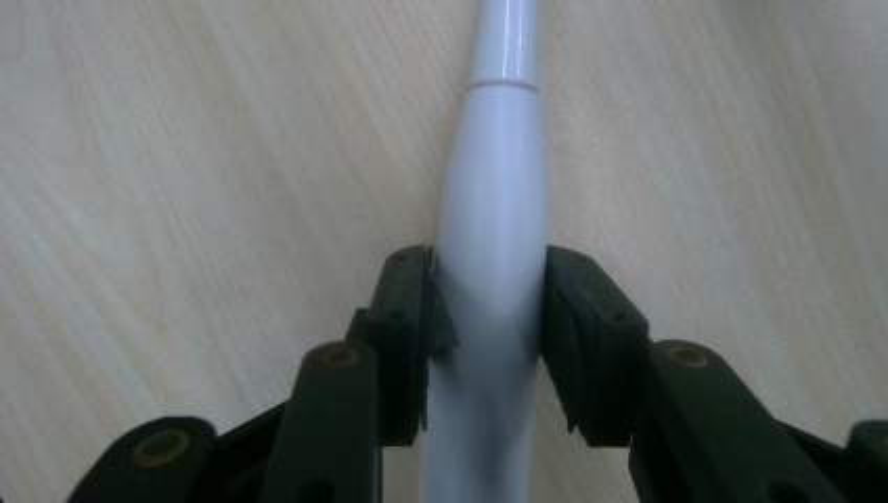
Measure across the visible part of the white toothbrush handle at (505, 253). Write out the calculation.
Actual size ≈ 2.2 cm
Edge pixels: (435, 248), (546, 256)
Apparent size = sqrt((546 - 435)^2 + (256 - 248)^2) = 111 px
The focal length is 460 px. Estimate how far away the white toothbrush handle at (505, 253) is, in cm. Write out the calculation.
Distance from the camera = focal length * actual size / apparent size = 460 * 2.2 / 111 = 9.1 cm
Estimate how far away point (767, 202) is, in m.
0.113
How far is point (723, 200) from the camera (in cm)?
11.4
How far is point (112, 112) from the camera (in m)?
0.116
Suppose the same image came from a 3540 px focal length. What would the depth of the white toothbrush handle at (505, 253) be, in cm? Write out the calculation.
Distance from the camera = focal length * actual size / apparent size = 3540 * 2.2 / 111 = 70.2 cm
